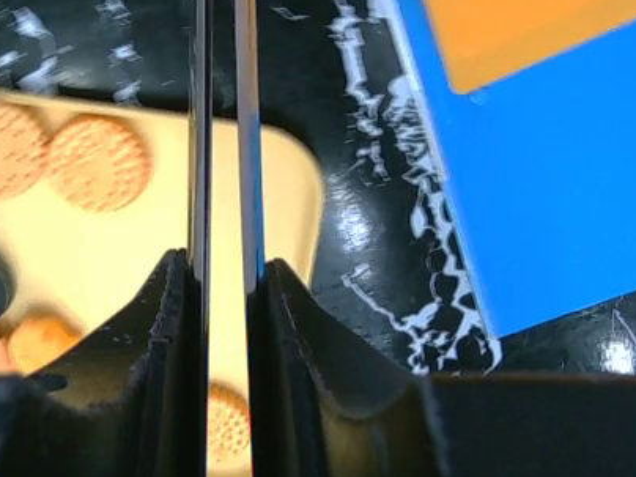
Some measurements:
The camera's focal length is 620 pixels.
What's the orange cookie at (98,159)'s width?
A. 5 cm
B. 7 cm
A
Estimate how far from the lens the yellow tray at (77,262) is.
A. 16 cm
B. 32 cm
B
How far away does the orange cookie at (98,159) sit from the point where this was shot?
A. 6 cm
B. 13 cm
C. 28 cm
C
